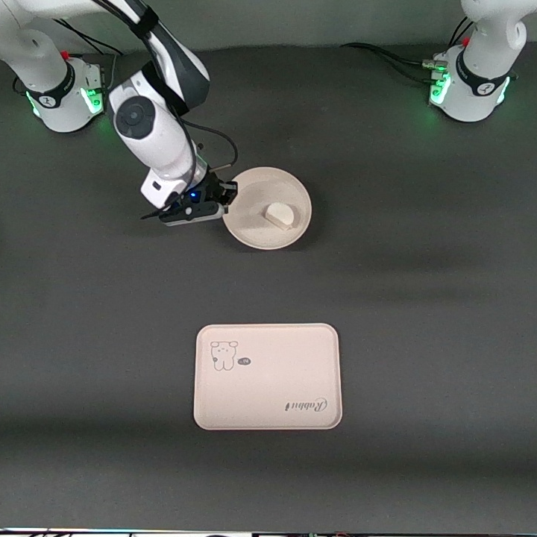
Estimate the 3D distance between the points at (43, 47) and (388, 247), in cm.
88.4
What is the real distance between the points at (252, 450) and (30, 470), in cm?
44.8
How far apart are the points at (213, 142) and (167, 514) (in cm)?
85.0
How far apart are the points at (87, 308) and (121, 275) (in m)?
0.105
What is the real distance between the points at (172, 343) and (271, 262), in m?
0.285
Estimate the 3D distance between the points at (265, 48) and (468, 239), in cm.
73.6
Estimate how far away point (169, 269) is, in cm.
112.3
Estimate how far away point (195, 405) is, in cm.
100.6
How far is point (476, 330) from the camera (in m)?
1.039
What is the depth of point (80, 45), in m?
1.359
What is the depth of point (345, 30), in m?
1.308
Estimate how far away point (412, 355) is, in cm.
102.9
